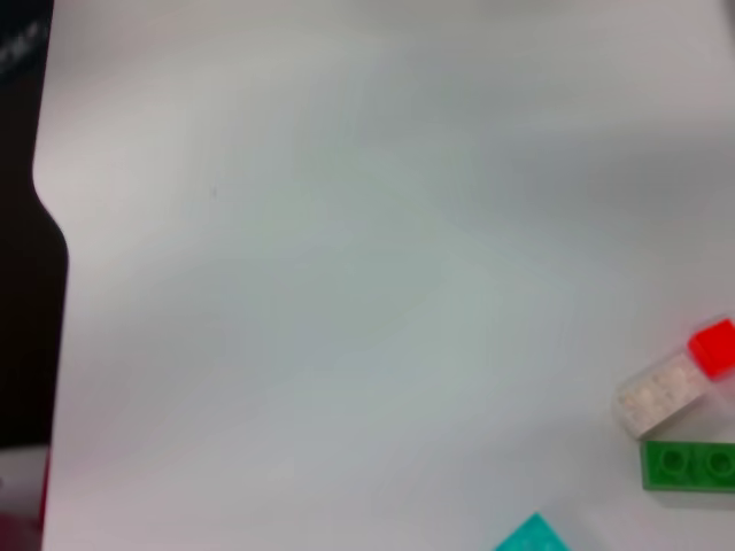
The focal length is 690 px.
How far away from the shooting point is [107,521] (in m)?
0.276

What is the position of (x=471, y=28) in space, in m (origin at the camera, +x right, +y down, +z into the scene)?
(0.052, -0.133, 0.371)

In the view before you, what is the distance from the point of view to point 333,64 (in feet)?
1.223

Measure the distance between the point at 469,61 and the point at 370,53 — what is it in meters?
0.053

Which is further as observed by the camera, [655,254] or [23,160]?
[23,160]

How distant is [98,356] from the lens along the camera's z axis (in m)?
0.309

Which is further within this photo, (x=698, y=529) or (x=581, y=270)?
(x=581, y=270)

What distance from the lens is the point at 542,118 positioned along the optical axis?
338 millimetres

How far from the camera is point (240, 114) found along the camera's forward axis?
36.4 centimetres

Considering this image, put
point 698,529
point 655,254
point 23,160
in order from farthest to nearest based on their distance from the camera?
1. point 23,160
2. point 655,254
3. point 698,529

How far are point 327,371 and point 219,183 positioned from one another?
11.6 cm

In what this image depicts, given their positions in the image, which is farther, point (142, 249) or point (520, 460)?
point (142, 249)

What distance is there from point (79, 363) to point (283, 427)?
0.099 m

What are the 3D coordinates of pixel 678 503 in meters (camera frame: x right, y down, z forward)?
(0.110, 0.082, 0.255)

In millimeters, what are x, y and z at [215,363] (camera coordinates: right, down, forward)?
(-68, 37, 301)

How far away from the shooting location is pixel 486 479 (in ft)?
0.872

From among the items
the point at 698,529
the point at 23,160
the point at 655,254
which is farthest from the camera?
the point at 23,160

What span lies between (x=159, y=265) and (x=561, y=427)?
0.193 meters

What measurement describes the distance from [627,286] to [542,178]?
6.4 cm

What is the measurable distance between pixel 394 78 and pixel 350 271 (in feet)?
0.374

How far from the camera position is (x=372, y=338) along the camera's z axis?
0.297 metres

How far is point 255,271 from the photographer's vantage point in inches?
12.57

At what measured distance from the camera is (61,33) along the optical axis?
0.411 m
